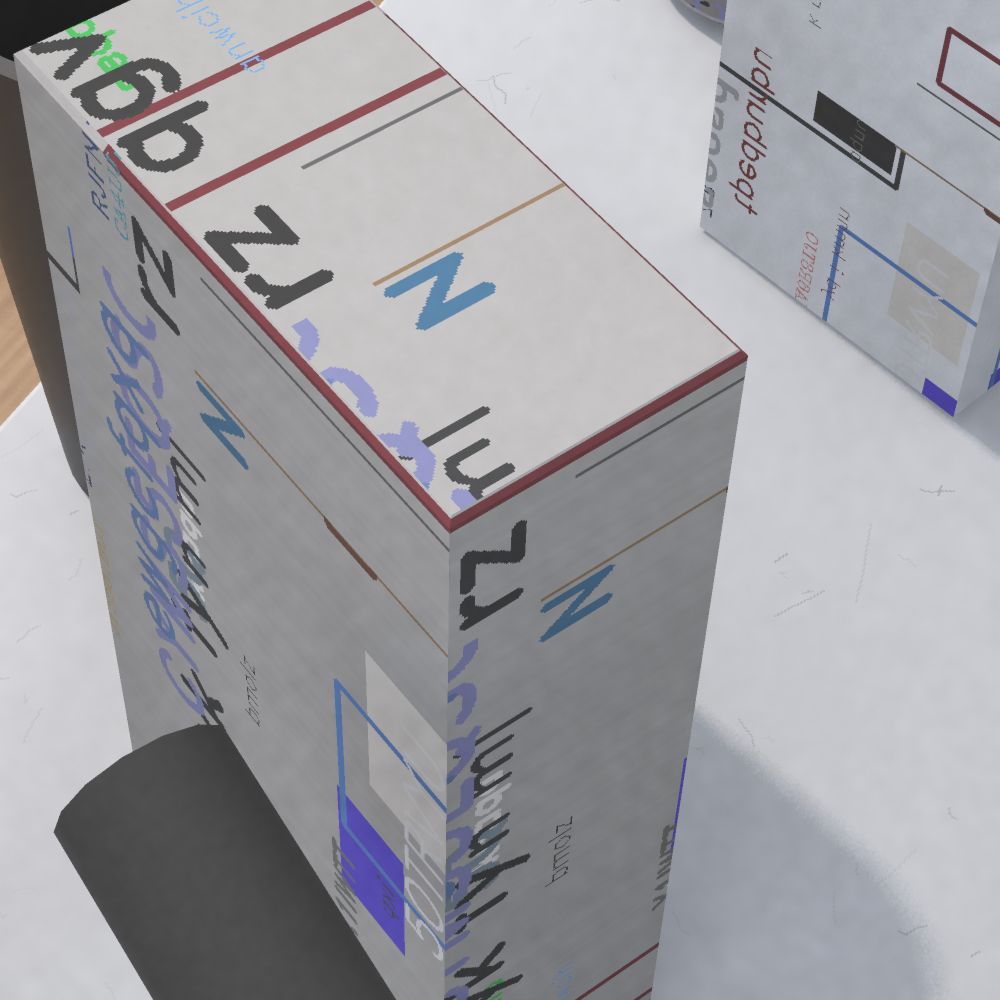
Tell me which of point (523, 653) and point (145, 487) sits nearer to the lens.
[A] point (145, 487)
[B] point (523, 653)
[B] point (523, 653)
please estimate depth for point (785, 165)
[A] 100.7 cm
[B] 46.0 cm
[B] 46.0 cm
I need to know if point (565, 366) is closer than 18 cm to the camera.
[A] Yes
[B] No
[B] No
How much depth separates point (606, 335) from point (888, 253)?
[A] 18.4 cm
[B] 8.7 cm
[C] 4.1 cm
[A] 18.4 cm
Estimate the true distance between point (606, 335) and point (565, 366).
0.6 cm.
